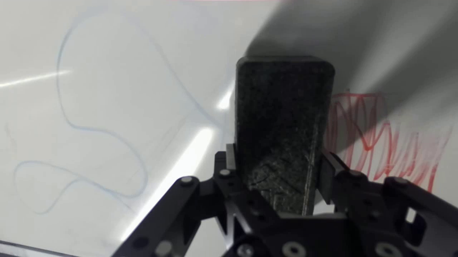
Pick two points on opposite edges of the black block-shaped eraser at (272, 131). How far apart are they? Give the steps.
Real size ≈ 5.0 cm
Edges: (235, 127), (322, 137)
Size in pixels = sqrt((322 - 235)^2 + (137 - 127)^2) = 88 px
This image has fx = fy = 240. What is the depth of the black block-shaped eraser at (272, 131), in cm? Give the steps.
Depth = focal length * real size / size in pixels = 240 * 5.0 / 88 = 13.6 cm
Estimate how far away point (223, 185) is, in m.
0.116
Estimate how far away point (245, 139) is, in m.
0.141
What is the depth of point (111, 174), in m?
0.214
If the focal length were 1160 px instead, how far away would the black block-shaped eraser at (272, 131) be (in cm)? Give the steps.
Depth = focal length * real size / size in pixels = 1160 * 5.0 / 88 = 65.9 cm
